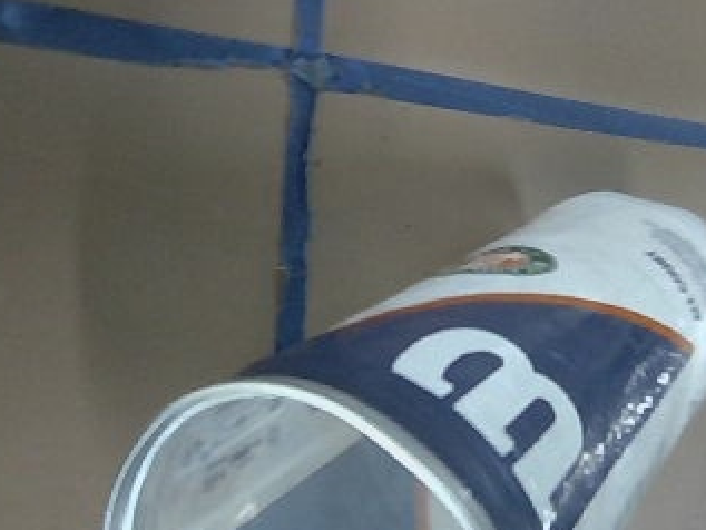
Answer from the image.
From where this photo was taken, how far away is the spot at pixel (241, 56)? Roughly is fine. approx. 11 in
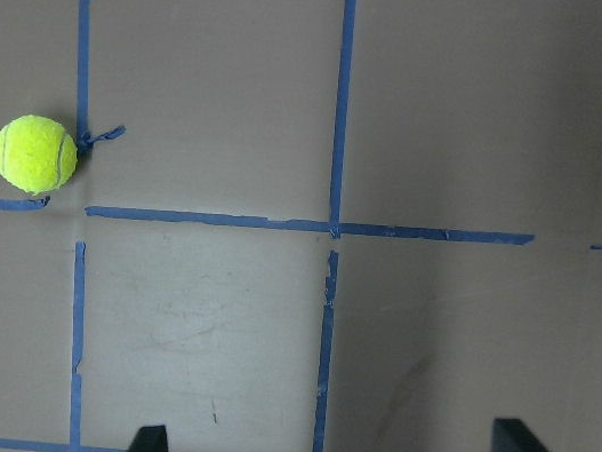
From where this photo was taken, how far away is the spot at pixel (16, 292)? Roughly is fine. approx. 20 in
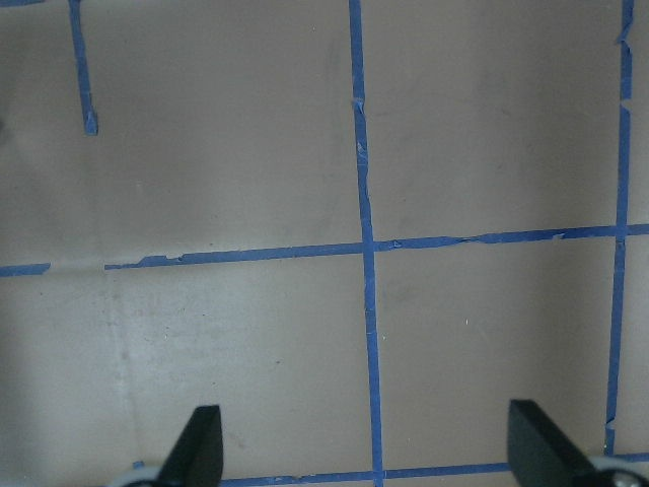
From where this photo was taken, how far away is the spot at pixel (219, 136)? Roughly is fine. approx. 17 in
